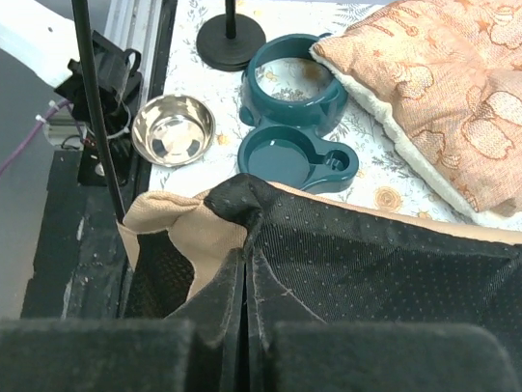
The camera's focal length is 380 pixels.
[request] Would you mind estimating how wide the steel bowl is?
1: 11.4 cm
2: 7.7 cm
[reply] 1
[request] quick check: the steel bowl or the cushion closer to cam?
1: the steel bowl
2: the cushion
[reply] 2
